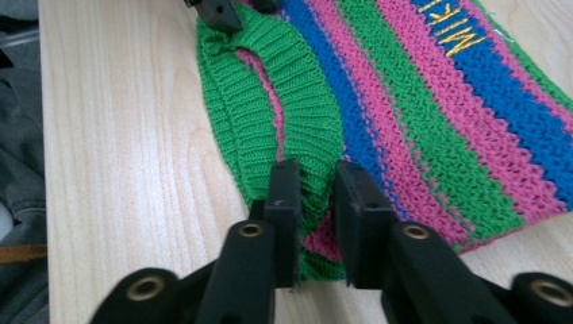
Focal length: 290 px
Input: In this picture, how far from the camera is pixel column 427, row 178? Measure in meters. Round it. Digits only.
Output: 0.09
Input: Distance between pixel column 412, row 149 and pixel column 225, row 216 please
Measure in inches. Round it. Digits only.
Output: 3
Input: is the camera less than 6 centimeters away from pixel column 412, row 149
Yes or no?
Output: No.
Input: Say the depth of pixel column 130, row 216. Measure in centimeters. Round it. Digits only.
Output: 12
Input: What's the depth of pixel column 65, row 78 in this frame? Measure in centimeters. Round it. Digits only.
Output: 15
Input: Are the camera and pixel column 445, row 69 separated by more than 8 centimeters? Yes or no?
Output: Yes.
